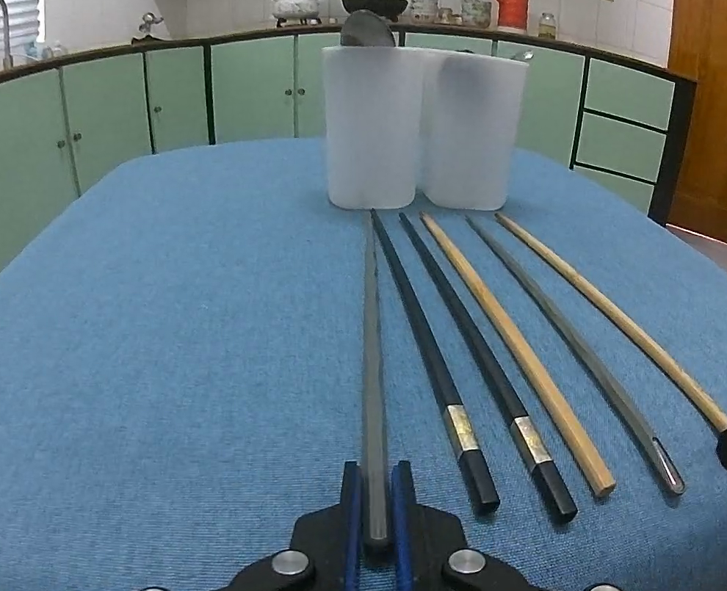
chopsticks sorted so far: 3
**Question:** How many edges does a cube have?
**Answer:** Twelve edges.

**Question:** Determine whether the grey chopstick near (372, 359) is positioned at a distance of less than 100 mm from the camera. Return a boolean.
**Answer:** False

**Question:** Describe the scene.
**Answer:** Several chopsticks in grey, black and light brown are laid out on a blue surface, in front of white containers holding utensils. A gripper reaches in from the bottom edge. Behind are pale green cabinets with a dark-edged counter and white tiles.

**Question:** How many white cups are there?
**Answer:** Two white cups.

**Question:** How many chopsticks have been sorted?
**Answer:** 3 chopsticks have been sorted so far.

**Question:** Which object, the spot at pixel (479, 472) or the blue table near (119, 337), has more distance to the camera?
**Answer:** The blue table near (119, 337).

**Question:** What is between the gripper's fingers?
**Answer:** A grey chopstick is between the gripper's fingers.

